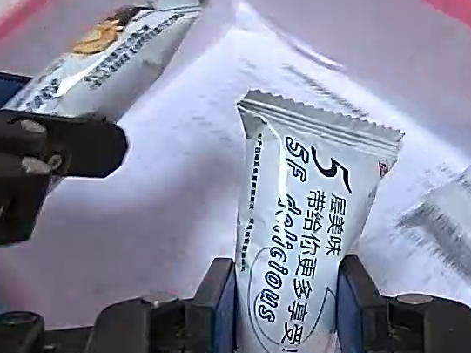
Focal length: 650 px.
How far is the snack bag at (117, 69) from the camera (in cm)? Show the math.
Actual span ≈ 2.8 cm
Edges: (86, 34), (140, 96)
Apparent span = √((140 - 86)² + (96 - 34)²) = 82 px
Depth = focal length × actual span / apparent span = 650 × 2.8 / 82 = 22.2 cm
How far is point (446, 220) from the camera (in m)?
0.285
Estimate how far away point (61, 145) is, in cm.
17.9
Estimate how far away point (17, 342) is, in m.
0.080
